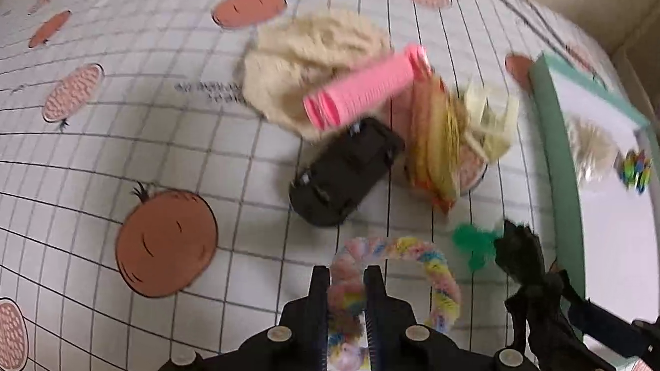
In three-dimensional space, how far apart are the cream cloth seen at (300, 54) and the black toy car seen at (325, 192) (cm)? No need to be exact. Just the number. Answer: 9
Give your best guess for how wide the black toy car seen at (325, 192) is. Use cm. No need to be exact. Just the number. Answer: 3
